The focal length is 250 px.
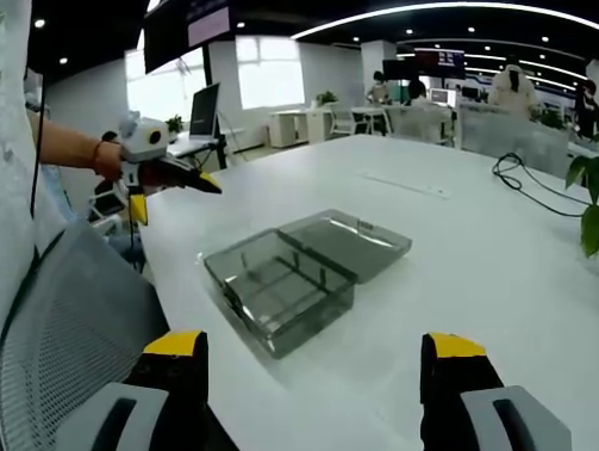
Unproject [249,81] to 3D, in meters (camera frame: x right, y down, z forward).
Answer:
(-1.125, -3.092, 4.750)

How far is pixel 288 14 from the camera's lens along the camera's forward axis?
3817 mm

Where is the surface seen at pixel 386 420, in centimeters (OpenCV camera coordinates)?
(6.8, 16.0, 15.1)

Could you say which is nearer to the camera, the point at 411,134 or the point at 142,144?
the point at 142,144

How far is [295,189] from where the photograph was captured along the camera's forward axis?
25.19 inches

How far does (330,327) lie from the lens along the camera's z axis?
25.3 centimetres

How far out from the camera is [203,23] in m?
0.690

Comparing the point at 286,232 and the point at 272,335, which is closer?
the point at 272,335

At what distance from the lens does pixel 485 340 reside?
191 mm

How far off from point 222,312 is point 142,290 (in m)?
0.145

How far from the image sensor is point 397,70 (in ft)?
10.281

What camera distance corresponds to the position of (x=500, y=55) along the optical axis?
356.8cm

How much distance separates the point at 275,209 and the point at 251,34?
5.746m

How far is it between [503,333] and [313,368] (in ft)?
0.688

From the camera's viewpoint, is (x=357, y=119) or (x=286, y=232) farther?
(x=357, y=119)

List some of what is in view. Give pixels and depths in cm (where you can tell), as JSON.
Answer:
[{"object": "mesh chair", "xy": [70, 326]}, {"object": "box", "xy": [279, 285], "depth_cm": 32.3}]

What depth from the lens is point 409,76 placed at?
116.34 inches

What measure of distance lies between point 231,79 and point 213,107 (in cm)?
459.5
